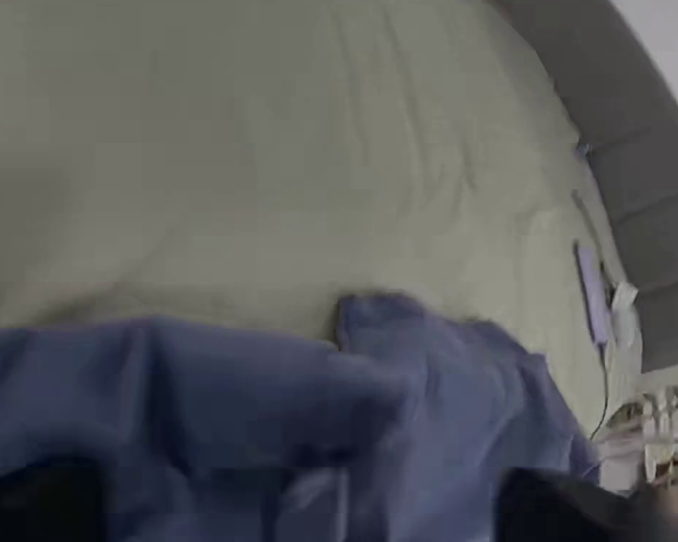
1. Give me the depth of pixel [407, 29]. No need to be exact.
388 mm
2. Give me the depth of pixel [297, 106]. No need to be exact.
220 mm
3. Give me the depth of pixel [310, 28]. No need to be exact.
259 mm
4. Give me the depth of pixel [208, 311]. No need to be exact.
147 mm
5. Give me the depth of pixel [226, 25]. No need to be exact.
201 mm
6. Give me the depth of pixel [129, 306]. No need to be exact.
126 mm
